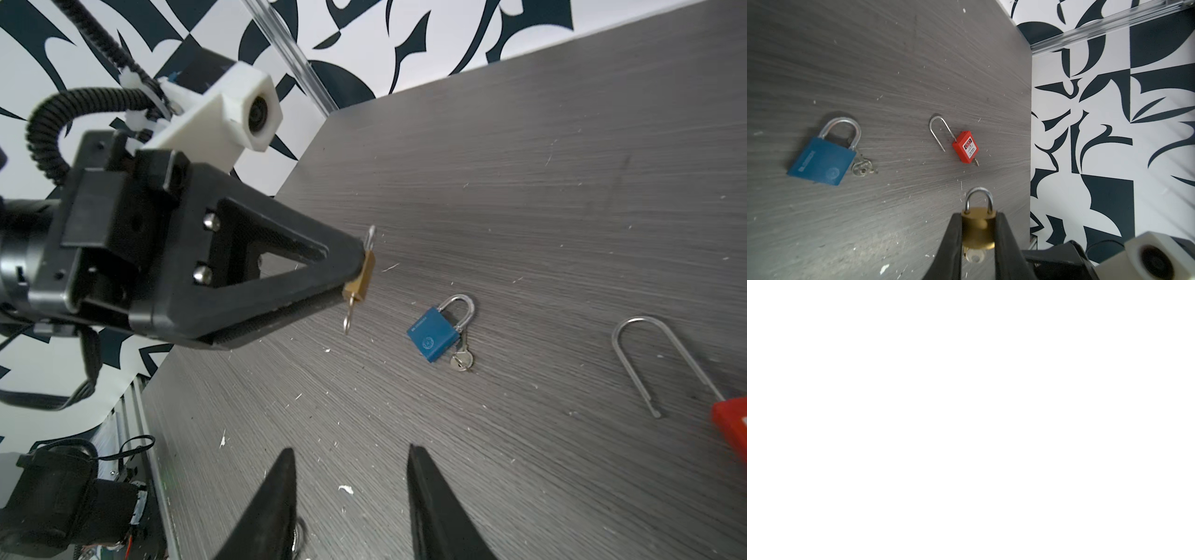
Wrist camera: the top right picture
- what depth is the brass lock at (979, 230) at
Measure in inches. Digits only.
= 3.3
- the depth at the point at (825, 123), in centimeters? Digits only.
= 15.8
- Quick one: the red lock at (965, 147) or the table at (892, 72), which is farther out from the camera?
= red lock
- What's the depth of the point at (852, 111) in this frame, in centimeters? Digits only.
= 17.5
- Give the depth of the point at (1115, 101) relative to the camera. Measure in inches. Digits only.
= 20.2
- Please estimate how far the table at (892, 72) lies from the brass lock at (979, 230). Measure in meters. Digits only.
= 0.211
